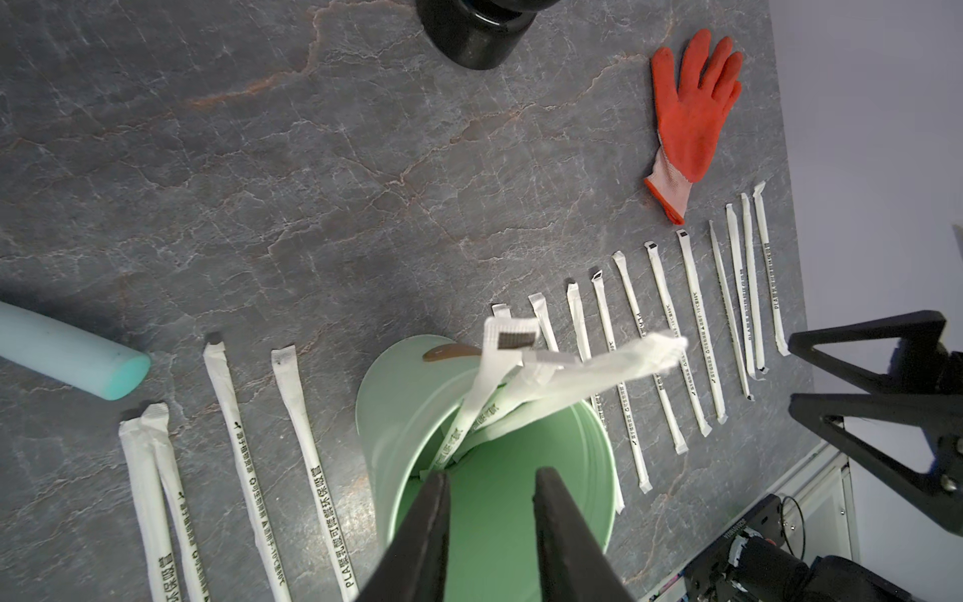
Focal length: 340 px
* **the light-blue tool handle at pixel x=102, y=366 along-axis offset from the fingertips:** 8 cm
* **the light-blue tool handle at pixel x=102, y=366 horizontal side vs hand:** Left
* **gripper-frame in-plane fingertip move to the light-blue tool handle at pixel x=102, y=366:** Left 20 cm; down 2 cm
